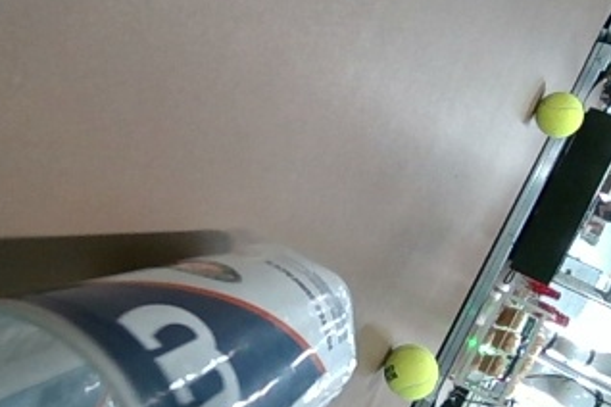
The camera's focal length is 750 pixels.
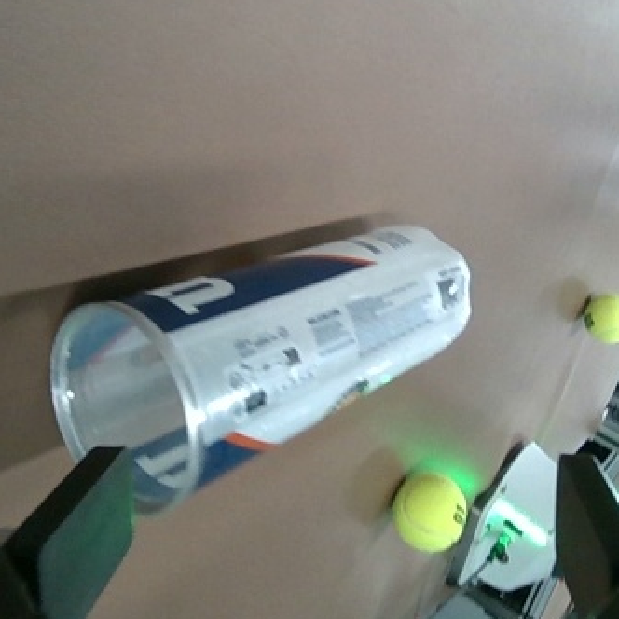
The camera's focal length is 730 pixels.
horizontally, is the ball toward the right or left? right
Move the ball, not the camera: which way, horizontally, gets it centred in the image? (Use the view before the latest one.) left
